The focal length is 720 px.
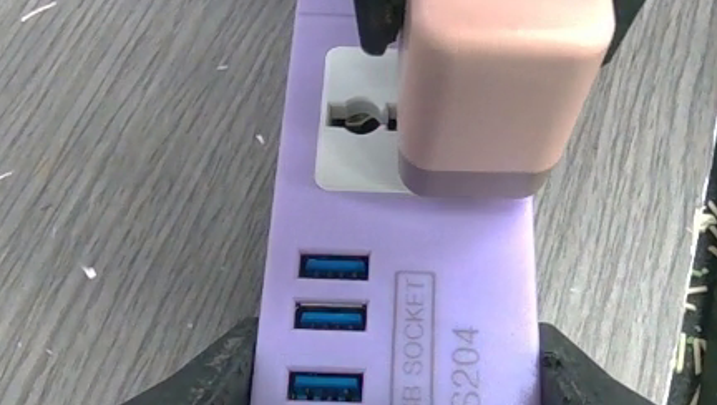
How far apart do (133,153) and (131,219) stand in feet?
0.06

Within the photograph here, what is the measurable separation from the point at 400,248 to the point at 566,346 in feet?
0.11

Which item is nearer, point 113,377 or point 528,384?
point 528,384

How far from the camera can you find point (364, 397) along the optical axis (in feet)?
0.38

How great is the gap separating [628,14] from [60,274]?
0.13m

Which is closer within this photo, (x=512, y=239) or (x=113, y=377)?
(x=512, y=239)

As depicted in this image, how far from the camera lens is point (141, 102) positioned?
0.18 metres

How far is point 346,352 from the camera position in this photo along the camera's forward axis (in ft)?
0.39

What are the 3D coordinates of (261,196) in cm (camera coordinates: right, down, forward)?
(-2.2, -0.1, 16.9)

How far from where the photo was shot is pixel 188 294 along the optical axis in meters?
0.16

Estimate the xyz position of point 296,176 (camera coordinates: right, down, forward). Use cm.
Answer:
(-1.1, -0.5, 13.6)

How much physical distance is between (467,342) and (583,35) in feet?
0.18

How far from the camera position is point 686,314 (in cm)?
15.7

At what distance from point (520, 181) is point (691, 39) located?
107 millimetres

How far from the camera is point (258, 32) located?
191mm

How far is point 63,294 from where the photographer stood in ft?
0.52

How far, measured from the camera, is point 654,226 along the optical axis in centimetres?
16.6

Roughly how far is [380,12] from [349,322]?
5.2 centimetres

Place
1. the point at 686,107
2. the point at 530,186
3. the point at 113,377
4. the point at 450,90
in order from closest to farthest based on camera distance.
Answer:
1. the point at 450,90
2. the point at 530,186
3. the point at 113,377
4. the point at 686,107

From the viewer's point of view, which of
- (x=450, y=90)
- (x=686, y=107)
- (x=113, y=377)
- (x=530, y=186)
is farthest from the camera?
(x=686, y=107)

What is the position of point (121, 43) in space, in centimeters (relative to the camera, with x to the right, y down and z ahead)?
(-6.0, -4.0, 18.9)

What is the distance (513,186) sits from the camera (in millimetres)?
119
